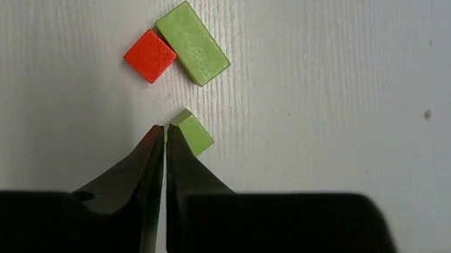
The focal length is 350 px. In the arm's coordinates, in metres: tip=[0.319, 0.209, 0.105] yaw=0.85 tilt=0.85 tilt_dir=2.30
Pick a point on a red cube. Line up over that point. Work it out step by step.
Red cube: at (149, 55)
Where the gripper would land: (153, 113)
Error right in the picture: about -0.005 m
Error up in the picture: about 0.039 m
Picture right, in the arm's axes = (cos(yaw), sin(yaw)) = (cos(0.85), sin(0.85)) = (0.660, 0.751)
Picture up, in the arm's axes = (-sin(yaw), cos(yaw)) = (-0.751, 0.660)
Move = error right * picture right + error up * picture up = -0.005 * (0.660, 0.751) + 0.039 * (-0.751, 0.660) = (-0.033, 0.022) m
Goal = tip + move = (0.319, 0.209) + (-0.033, 0.022) = (0.286, 0.231) m
Distance to move = sqrt((-0.033)^2 + 0.022^2) = 0.040 m
Already lined up (within 0.02 m)? 0.040 >= 0.02, so no
